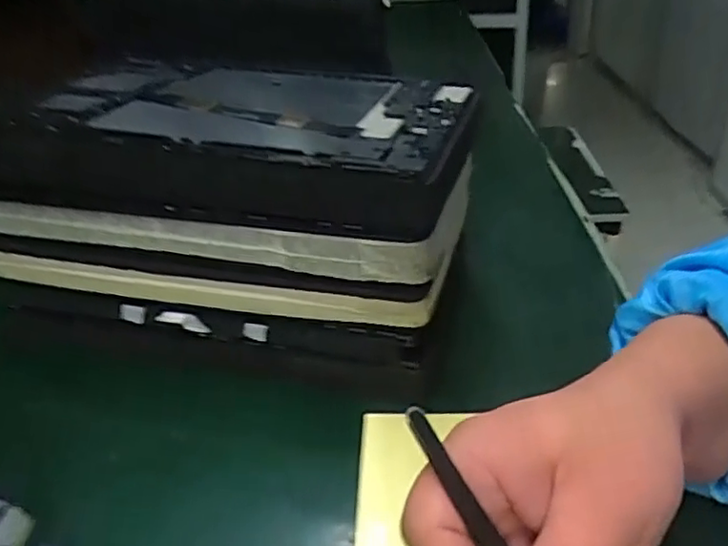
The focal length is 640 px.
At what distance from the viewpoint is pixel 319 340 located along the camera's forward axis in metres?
0.325

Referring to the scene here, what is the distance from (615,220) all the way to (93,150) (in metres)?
1.143

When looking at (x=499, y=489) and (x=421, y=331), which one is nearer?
(x=499, y=489)

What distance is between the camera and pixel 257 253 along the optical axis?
1.022 feet

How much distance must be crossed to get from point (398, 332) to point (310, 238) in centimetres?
6.3

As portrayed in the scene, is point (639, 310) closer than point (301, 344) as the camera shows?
Yes

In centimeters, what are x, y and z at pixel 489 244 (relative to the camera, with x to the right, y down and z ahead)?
(8.4, -1.9, 41.9)

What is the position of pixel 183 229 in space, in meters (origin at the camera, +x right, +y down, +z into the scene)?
(-0.086, -0.021, 0.318)

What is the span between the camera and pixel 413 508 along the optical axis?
0.216 m

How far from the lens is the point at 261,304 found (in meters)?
0.325

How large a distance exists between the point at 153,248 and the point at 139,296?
30 millimetres

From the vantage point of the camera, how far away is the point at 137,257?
33.4cm

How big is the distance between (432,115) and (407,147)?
5.0 cm

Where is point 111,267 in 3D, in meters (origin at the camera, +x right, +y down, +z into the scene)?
(-0.128, -0.003, 0.342)

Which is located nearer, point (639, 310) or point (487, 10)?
point (639, 310)

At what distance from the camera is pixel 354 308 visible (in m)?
0.312

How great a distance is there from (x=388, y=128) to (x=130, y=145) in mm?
124

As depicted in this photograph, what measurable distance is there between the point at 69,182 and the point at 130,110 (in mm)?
57

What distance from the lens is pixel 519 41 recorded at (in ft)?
5.749

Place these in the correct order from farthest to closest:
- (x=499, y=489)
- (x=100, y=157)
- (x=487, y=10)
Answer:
(x=487, y=10) → (x=100, y=157) → (x=499, y=489)

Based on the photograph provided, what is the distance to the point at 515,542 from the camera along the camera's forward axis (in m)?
0.221

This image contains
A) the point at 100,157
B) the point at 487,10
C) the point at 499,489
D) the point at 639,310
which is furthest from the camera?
the point at 487,10

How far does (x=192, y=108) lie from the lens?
361 mm
